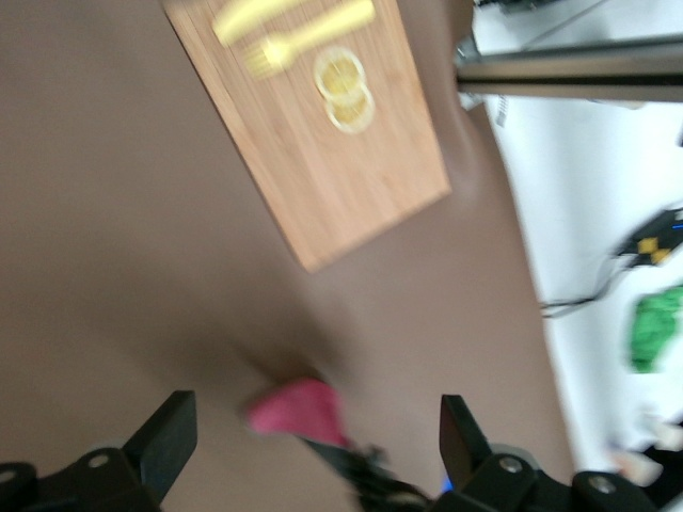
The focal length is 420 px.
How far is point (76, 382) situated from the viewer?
0.506 meters

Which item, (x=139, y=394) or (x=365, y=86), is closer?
(x=365, y=86)

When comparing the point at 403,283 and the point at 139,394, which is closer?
the point at 139,394

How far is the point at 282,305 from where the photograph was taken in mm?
573

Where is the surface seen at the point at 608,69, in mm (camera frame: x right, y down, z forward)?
(219, -158, 340)

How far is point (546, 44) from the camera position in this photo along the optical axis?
579 mm

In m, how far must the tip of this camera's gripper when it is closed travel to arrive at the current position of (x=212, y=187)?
0.381

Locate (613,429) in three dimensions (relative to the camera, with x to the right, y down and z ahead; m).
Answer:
(0.701, 0.442, 1.071)

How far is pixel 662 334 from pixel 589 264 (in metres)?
0.330

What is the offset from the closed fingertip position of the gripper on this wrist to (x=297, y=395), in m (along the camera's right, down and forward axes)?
(-0.060, 0.136, 0.443)

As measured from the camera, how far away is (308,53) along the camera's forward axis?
0.457 meters

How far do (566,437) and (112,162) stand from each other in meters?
1.088

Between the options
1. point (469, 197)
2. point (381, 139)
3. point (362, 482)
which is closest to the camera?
point (362, 482)

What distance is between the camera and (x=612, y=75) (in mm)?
340

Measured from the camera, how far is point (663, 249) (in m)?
0.827

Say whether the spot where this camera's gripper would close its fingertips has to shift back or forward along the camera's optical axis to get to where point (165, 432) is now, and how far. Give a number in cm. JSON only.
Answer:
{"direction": "back", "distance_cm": 3.9}

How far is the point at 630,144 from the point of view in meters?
0.719

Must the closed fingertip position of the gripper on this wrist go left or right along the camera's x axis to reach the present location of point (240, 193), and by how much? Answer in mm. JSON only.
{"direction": "left", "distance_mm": 116}

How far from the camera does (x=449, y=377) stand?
75.2 centimetres

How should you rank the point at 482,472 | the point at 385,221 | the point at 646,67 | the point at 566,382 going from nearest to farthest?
the point at 482,472 < the point at 646,67 < the point at 385,221 < the point at 566,382

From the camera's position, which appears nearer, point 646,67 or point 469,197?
point 646,67

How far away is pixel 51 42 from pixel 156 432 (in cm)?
42.5

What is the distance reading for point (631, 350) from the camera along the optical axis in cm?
95.3

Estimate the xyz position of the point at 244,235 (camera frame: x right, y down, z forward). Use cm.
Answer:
(-12.5, -3.2, 51.9)

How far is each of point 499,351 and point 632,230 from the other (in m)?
0.357

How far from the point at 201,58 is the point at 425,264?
40.8 cm

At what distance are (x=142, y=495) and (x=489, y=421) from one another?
0.877m
